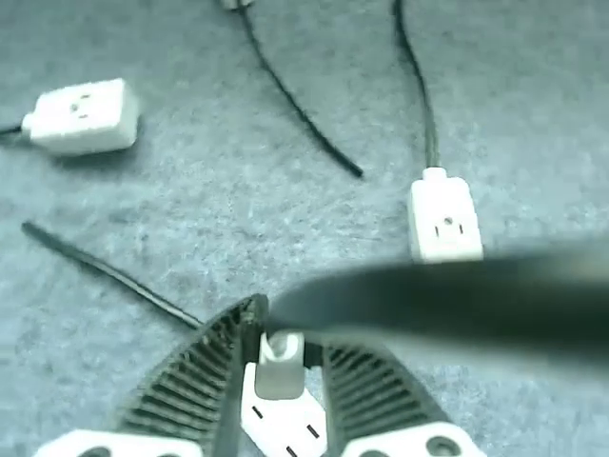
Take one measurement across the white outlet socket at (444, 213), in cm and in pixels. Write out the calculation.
True size ≈ 3.2 cm
Edge pixels: (409, 216), (474, 211)
Size in the image = √((474 − 409)² + (216 − 211)²) = 65 px
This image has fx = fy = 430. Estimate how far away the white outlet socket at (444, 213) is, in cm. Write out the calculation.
Depth = focal length × true size ÷ size in the image = 430 × 3.2 ÷ 65 = 21.2 cm
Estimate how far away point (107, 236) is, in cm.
22.1
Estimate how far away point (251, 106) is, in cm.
24.8
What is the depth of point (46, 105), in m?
0.222
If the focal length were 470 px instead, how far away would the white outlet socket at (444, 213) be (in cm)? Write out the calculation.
Depth = focal length × true size ÷ size in the image = 470 × 3.2 ÷ 65 = 23.1 cm
